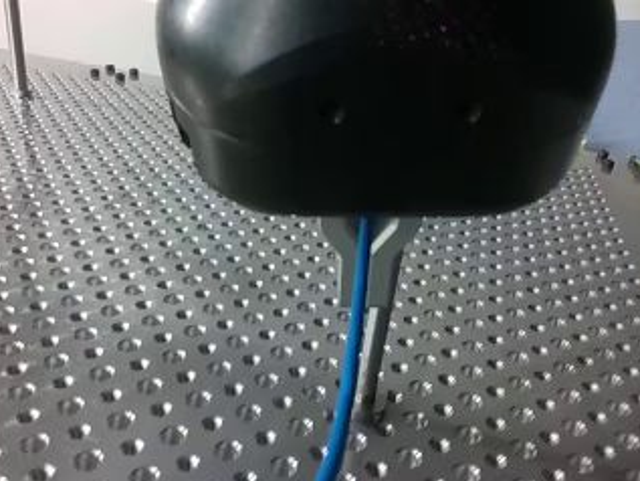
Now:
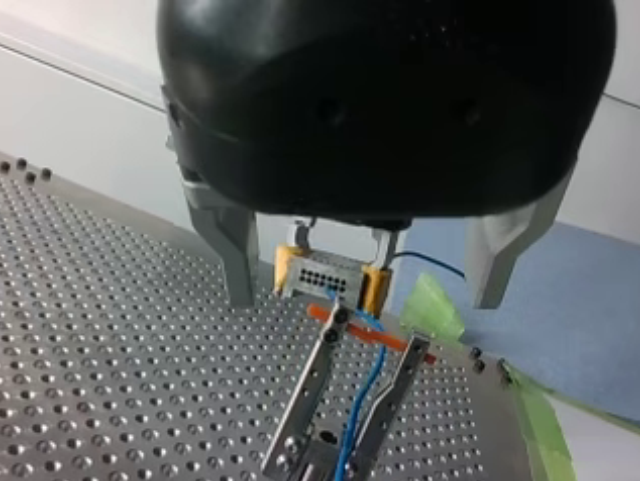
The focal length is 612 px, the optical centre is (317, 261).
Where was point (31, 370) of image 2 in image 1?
[149, 206]
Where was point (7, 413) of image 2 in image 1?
[134, 235]
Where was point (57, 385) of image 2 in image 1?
[175, 213]
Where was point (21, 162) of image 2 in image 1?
[109, 68]
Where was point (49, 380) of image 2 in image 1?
[168, 213]
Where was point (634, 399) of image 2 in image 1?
out of view
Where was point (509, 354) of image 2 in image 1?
out of view
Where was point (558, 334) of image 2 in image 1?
out of view
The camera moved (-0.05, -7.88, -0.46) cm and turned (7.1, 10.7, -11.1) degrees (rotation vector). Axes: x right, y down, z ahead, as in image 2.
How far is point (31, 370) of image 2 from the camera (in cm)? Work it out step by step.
In image 1: (149, 206)
Lens distortion: small
Without the rotation = (149, 206) rotated by (-7.1, -10.7, 11.1) degrees = (28, 236)
Parallax in y = 236 - 370 = -134 px
Pixels from centre = 236 - 261 = -25 px
Depth = (focal length * move down - pixels from centre * move ahead) / parallax = (612 * (-7.88) - (-25) * (-0.46)) / (-134) = (-4822.56 - 11.5) / (-134) = -4834.06 / (-134) = 36.1 cm
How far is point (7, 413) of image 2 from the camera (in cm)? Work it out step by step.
In image 1: (134, 235)
Lens distortion: small
Without the rotation = (134, 235) rotated by (-7.1, -10.7, 11.1) degrees = (3, 262)
Parallax in y = 262 - 413 = -151 px
Pixels from centre = 262 - 261 = 1 px
Depth = (focal length * move down - pixels from centre * move ahead) / parallax = (612 * (-7.88) - 1 * (-0.46)) / (-151) = (-4822.56 - (-0.46)) / (-151) = -4822.1 / (-151) = 31.9 cm
